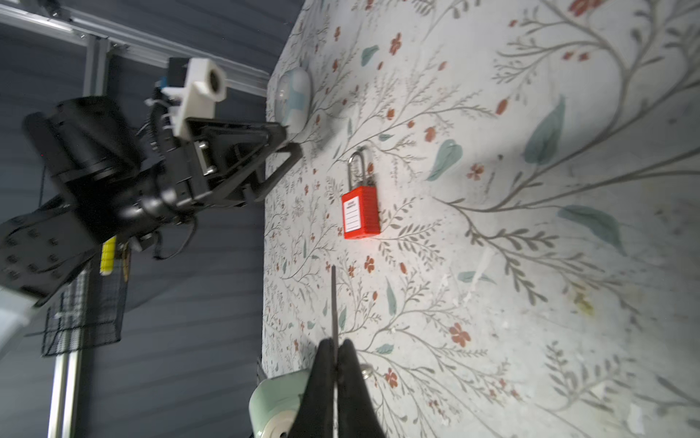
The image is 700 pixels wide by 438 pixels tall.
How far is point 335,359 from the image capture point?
0.082m

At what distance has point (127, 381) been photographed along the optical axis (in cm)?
53.5

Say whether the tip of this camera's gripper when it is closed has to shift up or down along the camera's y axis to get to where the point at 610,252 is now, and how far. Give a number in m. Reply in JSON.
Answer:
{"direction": "up", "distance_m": 0.035}

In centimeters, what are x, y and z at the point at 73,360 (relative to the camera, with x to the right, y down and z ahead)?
(-52.1, 27.1, 48.4)

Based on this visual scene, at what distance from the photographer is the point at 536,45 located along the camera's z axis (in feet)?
0.436

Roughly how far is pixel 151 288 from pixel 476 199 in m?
0.688

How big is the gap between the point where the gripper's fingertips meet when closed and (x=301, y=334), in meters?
0.342

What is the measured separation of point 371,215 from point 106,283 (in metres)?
0.619

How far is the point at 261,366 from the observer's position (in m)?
0.627

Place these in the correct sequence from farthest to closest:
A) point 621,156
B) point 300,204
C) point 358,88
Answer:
point 300,204 → point 358,88 → point 621,156

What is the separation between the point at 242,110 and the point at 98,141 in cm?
53.6

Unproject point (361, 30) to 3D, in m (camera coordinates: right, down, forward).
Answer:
(0.028, -0.197, 0.282)

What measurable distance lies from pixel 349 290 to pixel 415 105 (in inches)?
7.62

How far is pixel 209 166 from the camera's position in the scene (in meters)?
0.207

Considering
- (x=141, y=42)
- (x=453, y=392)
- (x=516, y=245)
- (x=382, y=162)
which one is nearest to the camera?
(x=516, y=245)

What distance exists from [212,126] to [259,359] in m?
0.629

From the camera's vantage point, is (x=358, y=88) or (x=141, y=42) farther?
(x=141, y=42)

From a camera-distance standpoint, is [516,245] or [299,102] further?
[299,102]

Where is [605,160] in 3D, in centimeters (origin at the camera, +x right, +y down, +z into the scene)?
(11.9, -2.2, 10.8)

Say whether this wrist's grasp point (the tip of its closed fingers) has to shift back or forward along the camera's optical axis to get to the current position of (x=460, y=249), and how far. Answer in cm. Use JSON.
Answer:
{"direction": "forward", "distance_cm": 7.2}

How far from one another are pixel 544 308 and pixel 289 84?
0.399m

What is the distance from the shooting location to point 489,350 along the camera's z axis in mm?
148

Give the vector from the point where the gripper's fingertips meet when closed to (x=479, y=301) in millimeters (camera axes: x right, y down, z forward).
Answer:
(90, 1, 59)

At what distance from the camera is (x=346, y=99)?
12.17 inches

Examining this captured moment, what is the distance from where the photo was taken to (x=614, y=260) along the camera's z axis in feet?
0.344

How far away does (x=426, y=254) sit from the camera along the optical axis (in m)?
0.191
